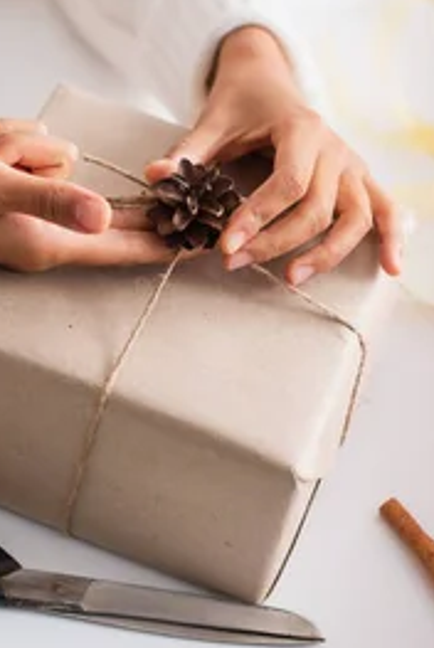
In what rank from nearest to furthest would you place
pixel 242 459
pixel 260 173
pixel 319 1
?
pixel 242 459
pixel 260 173
pixel 319 1

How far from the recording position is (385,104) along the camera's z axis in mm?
1025

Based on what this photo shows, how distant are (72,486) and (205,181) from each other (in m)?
0.14

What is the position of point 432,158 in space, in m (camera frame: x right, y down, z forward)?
(0.11, -0.09, 1.00)

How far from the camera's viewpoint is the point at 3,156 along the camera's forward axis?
2.66 ft

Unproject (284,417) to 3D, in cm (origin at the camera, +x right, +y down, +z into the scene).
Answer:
(3, 4, 74)

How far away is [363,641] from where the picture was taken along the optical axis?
2.60ft

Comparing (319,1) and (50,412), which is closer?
(50,412)

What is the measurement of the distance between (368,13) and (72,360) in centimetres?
40

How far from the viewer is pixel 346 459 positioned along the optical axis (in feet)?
2.80

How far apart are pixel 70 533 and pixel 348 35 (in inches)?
15.1

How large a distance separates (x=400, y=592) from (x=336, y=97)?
1.05ft

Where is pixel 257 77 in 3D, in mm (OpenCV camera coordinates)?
(20, -121, 921)

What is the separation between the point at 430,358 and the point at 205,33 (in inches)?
8.4

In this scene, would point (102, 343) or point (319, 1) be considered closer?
point (102, 343)

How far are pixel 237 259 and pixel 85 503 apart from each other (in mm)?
120

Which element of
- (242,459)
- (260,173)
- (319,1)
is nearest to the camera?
(242,459)

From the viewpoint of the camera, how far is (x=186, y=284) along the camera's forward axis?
793mm

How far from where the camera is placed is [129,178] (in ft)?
2.73

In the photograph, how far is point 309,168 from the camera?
0.85 metres

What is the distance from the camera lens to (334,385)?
0.76m

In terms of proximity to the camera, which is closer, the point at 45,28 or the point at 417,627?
the point at 417,627

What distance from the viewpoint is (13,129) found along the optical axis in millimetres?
829
